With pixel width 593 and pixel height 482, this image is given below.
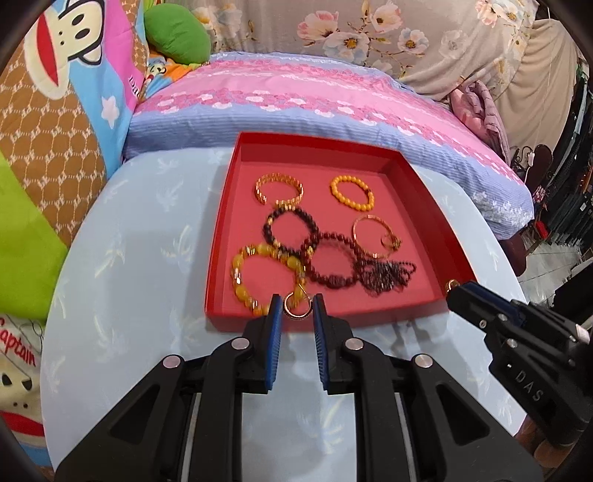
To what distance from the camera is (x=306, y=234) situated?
0.242m

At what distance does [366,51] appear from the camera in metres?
0.791

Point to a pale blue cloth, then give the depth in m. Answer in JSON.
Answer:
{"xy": [148, 241], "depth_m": 0.207}

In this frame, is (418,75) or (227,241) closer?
(227,241)

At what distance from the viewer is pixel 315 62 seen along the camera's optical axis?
781 mm

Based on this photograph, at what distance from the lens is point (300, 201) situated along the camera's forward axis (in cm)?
27.0

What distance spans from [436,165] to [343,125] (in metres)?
0.238

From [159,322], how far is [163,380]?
0.132m

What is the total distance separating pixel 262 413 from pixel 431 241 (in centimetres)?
25.4

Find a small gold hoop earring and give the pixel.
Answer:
(295, 309)

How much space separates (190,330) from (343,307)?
0.439ft

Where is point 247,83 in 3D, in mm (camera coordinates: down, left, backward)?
(-401, 124, -471)

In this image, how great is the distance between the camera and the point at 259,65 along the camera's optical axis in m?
0.649

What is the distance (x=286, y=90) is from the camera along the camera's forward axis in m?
0.461

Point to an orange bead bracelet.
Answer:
(352,193)

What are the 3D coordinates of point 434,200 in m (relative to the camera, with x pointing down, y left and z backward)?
(-0.049, -0.169, -0.240)

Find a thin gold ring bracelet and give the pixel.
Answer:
(374, 235)

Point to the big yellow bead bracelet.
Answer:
[259, 274]

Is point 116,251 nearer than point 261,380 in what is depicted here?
No

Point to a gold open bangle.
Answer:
(279, 188)

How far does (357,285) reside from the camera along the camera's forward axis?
211mm

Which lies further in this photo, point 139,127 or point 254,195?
point 139,127

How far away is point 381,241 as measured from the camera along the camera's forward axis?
251 mm
